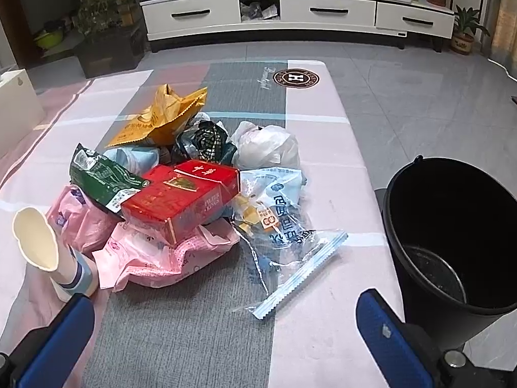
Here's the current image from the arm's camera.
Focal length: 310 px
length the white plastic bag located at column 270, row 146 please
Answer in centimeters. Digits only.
6.5
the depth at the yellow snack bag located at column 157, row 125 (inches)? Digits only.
14.5
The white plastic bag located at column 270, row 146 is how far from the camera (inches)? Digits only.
12.1
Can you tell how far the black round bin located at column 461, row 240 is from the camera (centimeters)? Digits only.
37.6
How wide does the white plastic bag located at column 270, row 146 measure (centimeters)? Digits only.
4.1
